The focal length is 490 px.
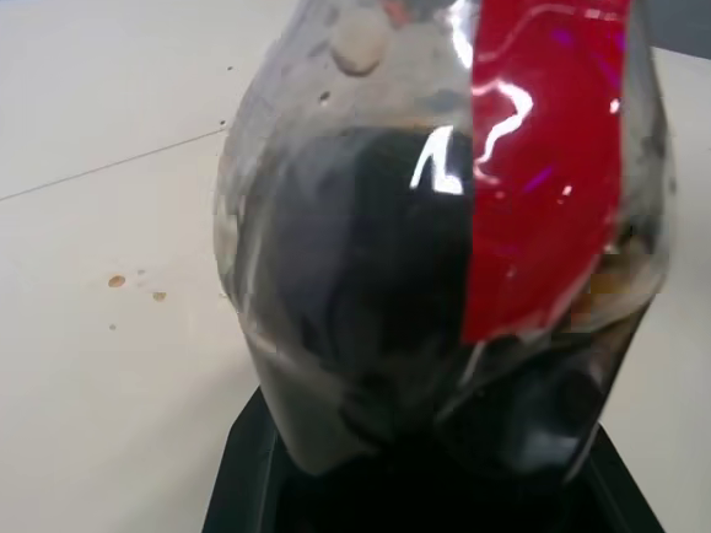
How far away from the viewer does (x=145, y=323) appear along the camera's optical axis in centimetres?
17.3

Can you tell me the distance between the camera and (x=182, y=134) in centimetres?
28.6

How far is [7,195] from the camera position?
0.746 feet

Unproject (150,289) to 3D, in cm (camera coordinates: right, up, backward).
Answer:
(-7.9, -0.9, -18.7)

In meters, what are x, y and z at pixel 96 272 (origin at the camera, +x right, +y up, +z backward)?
(-0.103, -0.002, -0.192)

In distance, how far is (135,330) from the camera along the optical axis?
17.0 cm

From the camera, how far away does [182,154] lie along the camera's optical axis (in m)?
0.269

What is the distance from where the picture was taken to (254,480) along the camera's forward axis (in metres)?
0.062

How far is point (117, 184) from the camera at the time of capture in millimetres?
242

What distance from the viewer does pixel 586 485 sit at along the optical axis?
0.064 meters

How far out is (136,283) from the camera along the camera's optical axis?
0.189 m
